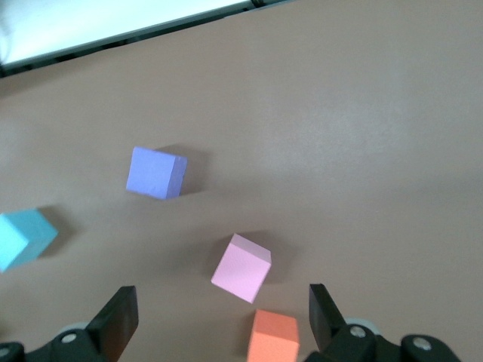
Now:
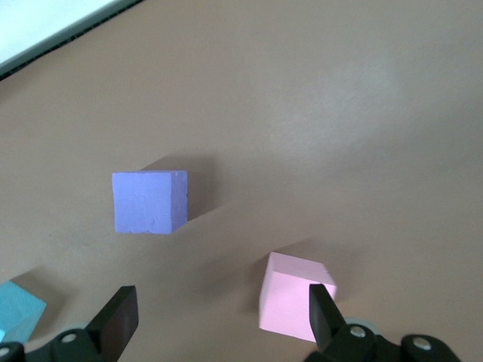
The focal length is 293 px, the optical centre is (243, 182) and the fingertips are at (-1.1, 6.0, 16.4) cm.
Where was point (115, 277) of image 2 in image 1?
[115, 225]
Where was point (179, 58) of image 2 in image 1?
[202, 75]
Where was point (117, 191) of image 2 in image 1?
[134, 160]
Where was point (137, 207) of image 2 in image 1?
[145, 175]
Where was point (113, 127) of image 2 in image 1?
[142, 113]
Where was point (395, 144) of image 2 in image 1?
[344, 176]
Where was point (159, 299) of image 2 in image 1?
[143, 249]
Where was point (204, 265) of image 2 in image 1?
[183, 231]
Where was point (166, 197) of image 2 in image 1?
[168, 173]
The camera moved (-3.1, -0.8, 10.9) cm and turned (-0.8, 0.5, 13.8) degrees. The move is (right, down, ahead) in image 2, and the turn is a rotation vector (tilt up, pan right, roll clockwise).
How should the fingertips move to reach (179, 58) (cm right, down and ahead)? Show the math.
Same point in image 1: (202, 75)
Lens distortion: small
Corrected for the turn = (202, 75) rotated by (0.8, -0.5, -13.8) degrees = (174, 83)
Disparity in y = 83 − 58 = 25 px
Pixels from centre = 83 − 182 = -99 px
Depth = (focal length × move down − pixels from centre × move ahead) / disparity = (293 × (-0.8) − (-99) × 10.9) / 25 = (-234.4 − (-1079.1)) / 25 = 844.7 / 25 = 33.8 cm
Right of the camera = (x − centre x) × depth / focal length = (179 − 243) × 33.8 / 293 = -7.4 cm
Down from the camera = (y − centre y) × depth / focal length = (58 − 182) × 33.8 / 293 = -14.3 cm
Offset = (right, down, depth) − fingertips = (-7.4, -14.3, 33.8) − (-1.1, 6.0, 16.4) = (-6.3, -20.3, 17.4) cm
If I closed now, would that point be between the fingertips? no
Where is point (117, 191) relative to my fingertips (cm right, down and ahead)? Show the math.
Same point in image 1: (134, 160)
Lens distortion: small, but there's too little parallax to triangulate reliably
Depth ≈ 28.6 cm
Right of the camera = (x − centre x) × depth / focal length = (117 − 243) × 28.6 / 293 = -12.3 cm
Down from the camera = (y − centre y) × depth / focal length = (191 − 182) × 28.6 / 293 = 0.9 cm
Offset = (right, down, depth) − fingertips = (-12.3, 0.9, 28.6) − (-1.1, 6.0, 16.4) = (-11.2, -5.1, 12.2) cm
If I closed now, would that point be between the fingertips? no
